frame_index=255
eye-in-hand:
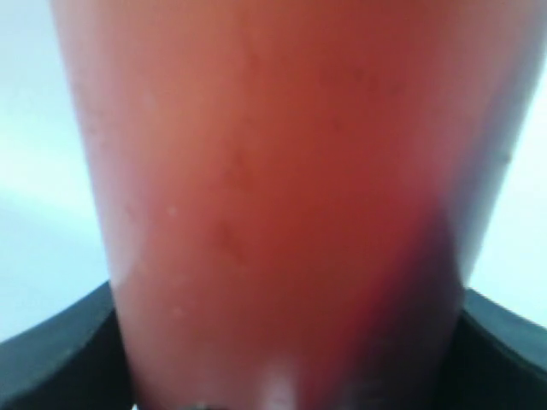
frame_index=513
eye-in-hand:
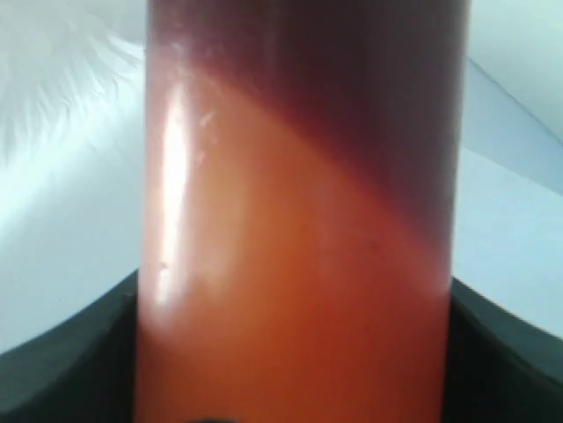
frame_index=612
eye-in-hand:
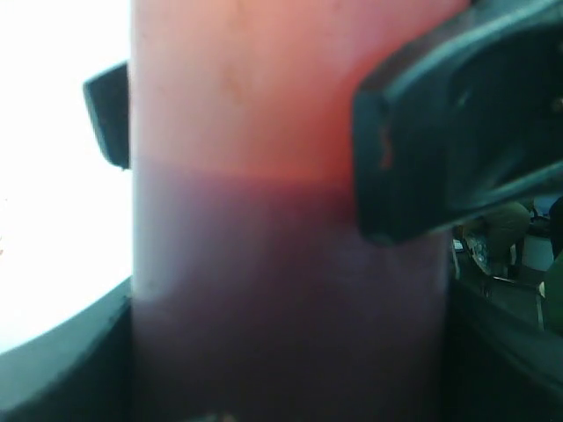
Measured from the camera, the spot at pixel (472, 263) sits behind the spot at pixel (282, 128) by 3031 millimeters.
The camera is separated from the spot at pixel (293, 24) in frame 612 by 71 millimeters.
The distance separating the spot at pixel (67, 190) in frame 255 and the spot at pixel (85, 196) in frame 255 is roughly 14 millimeters.
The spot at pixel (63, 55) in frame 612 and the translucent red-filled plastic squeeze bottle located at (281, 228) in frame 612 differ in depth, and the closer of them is the translucent red-filled plastic squeeze bottle located at (281, 228) in frame 612.
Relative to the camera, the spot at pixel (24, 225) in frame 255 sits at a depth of 309 millimeters.
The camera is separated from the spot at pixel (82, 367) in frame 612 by 75 millimeters.
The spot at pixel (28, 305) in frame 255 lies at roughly 309 millimeters from the camera.
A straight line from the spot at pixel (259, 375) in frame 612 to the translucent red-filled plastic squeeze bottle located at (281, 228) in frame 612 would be 29 millimeters long.
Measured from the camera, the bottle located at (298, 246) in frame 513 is 74 millimeters away.
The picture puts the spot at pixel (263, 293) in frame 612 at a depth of 79 millimeters.
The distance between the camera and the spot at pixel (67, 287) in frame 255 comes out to 316 millimeters.
